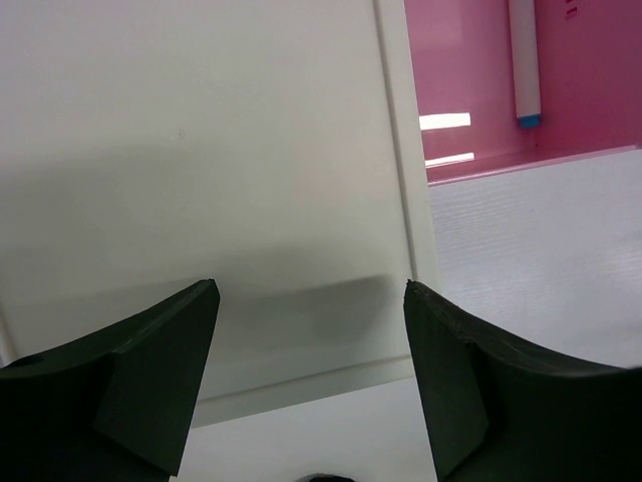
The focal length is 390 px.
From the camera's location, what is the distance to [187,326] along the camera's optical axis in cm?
12.0

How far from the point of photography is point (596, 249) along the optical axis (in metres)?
0.348

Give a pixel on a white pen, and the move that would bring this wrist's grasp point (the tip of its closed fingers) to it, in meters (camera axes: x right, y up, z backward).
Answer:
[526, 60], offset (0.125, 0.124, -0.079)

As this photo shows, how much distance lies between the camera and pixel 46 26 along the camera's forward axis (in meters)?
0.131

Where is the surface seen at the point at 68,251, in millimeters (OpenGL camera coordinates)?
(-94, -4, -143)

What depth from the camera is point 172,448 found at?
0.357 feet

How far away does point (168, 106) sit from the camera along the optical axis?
141mm

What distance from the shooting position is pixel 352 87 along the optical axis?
5.82 inches

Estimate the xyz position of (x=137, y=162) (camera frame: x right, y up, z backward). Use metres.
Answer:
(-0.068, 0.029, -0.142)

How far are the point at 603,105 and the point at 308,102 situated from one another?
0.152 metres

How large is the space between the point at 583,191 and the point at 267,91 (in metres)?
0.312

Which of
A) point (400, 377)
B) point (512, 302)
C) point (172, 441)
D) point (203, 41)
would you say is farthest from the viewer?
point (512, 302)

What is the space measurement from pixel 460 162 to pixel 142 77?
17.8 centimetres

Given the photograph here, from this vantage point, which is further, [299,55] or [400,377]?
[400,377]

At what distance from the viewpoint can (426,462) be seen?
0.364 meters

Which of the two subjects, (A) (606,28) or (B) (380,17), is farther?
(A) (606,28)

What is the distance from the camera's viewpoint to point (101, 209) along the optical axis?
0.143 meters

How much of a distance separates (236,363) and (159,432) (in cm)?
5.9
